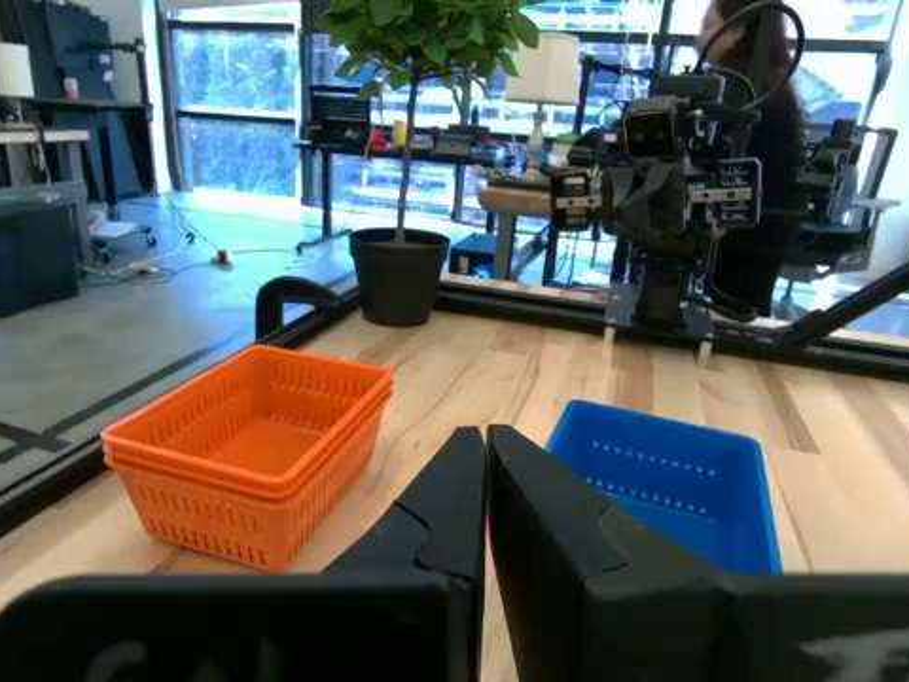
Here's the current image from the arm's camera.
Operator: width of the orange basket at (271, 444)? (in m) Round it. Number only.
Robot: 0.14
